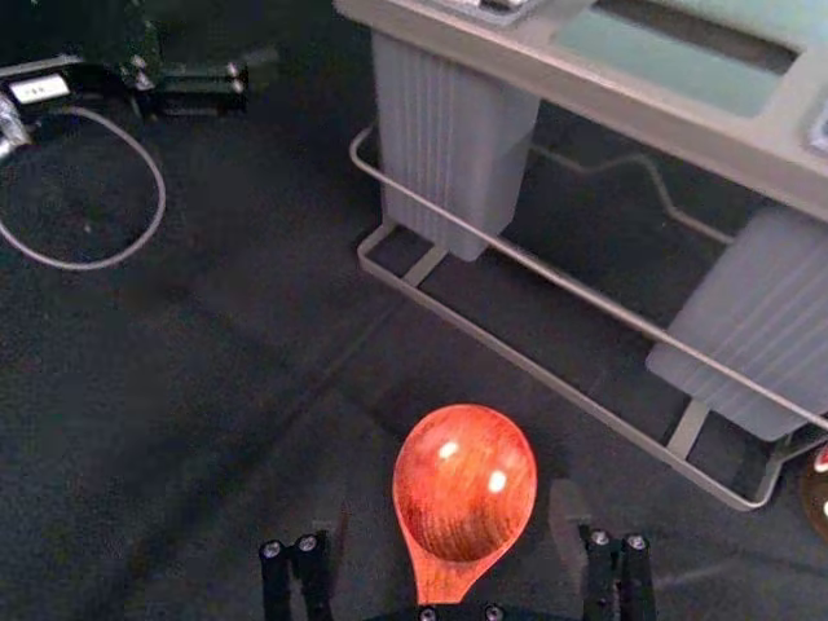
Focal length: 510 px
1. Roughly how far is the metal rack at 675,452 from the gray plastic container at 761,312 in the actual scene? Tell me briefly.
Just about 10.4 centimetres.
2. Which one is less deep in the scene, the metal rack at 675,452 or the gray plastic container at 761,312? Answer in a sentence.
The gray plastic container is nearer.
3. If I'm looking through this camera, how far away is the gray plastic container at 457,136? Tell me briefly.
Around 20.2 centimetres.
